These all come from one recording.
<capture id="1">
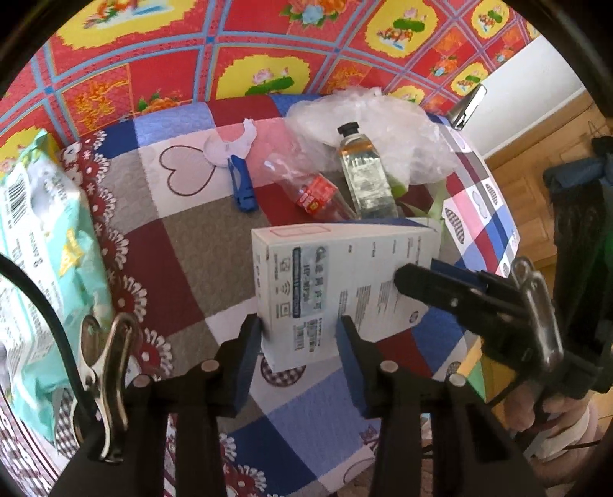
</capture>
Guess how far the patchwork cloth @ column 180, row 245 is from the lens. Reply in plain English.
The depth is 15.0 centimeters.

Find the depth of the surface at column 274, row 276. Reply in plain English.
The camera is 10.4 centimeters from the surface at column 274, row 276.

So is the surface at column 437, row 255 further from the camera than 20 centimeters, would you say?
No

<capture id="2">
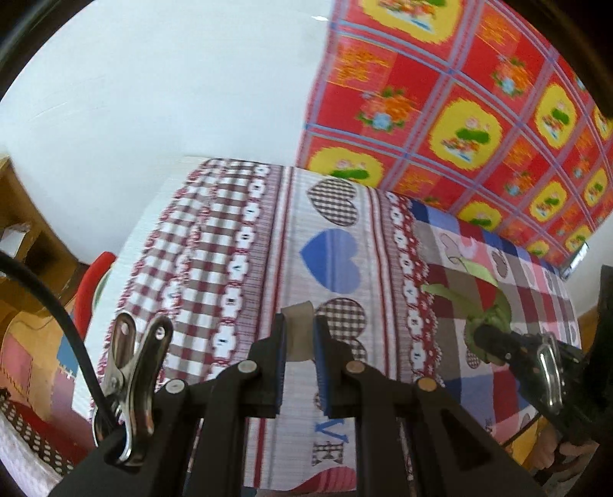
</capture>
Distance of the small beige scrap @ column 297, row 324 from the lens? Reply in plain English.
I'd say 12.7 centimeters.

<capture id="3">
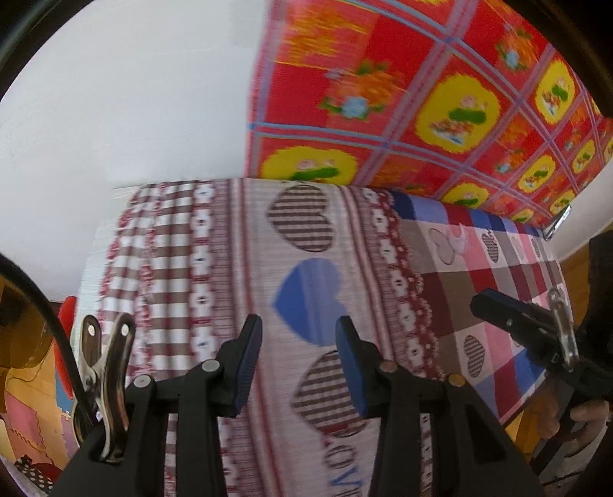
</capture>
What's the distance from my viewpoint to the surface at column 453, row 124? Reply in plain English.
Looks like 19.0 centimeters.

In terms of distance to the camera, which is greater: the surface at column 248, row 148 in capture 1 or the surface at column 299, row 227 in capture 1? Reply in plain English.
That's the surface at column 248, row 148 in capture 1.

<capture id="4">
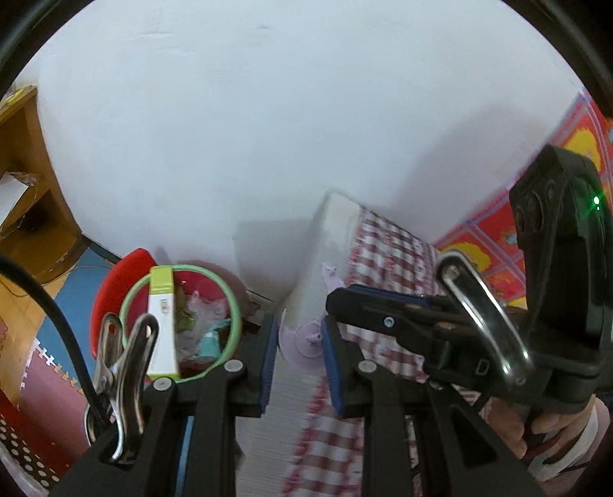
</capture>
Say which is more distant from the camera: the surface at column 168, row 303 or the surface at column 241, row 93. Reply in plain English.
The surface at column 168, row 303 sits farther back.

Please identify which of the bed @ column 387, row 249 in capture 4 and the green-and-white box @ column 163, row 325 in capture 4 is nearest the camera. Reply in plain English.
Going with the bed.

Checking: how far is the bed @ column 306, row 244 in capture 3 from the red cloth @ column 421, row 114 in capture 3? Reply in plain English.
It's about 19.1 centimeters.

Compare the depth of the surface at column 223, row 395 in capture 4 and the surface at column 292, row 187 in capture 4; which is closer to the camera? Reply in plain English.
The surface at column 223, row 395 in capture 4, I think.

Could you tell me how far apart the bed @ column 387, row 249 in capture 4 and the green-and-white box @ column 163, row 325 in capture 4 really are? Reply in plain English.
Just about 38.4 centimeters.

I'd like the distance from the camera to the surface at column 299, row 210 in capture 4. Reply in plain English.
It's 35.3 centimeters away.

